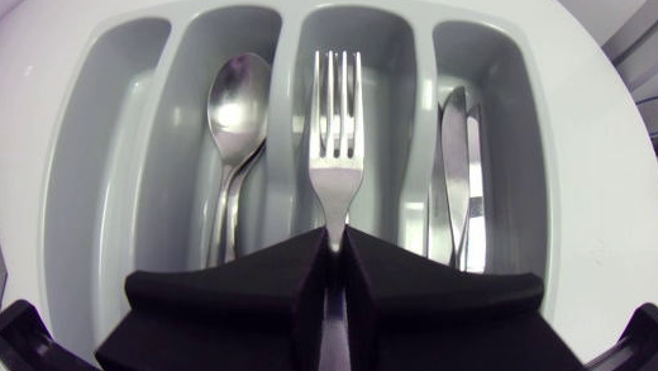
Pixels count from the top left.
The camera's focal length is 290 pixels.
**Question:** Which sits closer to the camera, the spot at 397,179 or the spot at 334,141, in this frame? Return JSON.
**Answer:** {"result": "spot at 334,141"}

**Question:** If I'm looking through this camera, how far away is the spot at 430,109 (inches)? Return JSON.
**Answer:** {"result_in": 4.7}

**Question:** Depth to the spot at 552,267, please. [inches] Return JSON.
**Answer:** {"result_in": 3.9}

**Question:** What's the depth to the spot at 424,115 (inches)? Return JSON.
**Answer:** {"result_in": 4.7}

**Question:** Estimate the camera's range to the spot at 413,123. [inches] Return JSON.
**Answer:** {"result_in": 4.8}

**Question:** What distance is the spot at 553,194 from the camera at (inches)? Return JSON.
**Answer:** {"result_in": 4.1}

